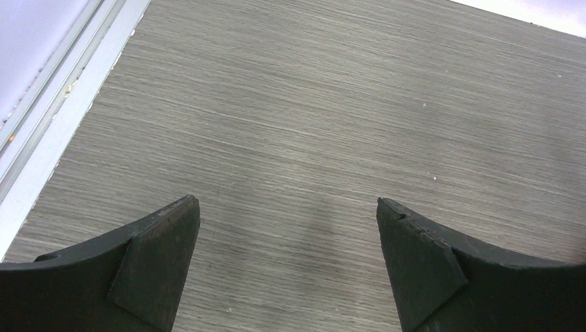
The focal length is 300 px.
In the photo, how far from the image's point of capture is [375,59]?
0.288m

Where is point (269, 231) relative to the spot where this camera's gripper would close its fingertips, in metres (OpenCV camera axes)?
(-0.014, 0.027, 0.062)

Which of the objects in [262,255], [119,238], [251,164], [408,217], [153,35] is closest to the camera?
[119,238]

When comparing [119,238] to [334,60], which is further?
[334,60]

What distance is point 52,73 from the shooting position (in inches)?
9.68

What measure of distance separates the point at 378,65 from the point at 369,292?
0.668ft

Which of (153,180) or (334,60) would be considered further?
(334,60)

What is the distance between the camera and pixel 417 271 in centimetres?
10.2

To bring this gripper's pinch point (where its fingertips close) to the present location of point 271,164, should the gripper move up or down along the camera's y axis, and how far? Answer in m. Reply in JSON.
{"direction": "up", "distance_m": 0.021}

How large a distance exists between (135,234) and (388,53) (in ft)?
0.920

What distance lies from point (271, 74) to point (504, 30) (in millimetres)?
275

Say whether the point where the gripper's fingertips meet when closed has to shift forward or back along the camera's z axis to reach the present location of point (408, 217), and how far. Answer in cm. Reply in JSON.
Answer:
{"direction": "back", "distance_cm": 3.8}

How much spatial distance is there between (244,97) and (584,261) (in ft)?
1.000

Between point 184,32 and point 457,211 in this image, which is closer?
point 457,211

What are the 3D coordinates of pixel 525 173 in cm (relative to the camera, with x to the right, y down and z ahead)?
(20.6, 0.5, 26.1)

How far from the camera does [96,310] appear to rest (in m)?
0.071

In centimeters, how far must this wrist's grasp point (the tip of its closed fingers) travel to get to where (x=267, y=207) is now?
7.2

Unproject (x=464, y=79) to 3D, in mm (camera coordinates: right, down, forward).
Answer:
(171, -87, 294)

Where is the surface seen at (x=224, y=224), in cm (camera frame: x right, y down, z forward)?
(-4.8, 4.0, 21.0)

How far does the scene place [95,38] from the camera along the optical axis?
10.20 inches

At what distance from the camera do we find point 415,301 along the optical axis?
0.103m

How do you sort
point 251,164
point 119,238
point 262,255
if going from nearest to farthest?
point 119,238
point 262,255
point 251,164

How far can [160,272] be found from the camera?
10.5 centimetres

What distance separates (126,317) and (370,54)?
28.4cm

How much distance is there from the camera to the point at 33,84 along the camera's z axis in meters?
0.244

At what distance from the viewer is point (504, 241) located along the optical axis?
0.233m

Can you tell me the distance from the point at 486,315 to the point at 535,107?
315 millimetres
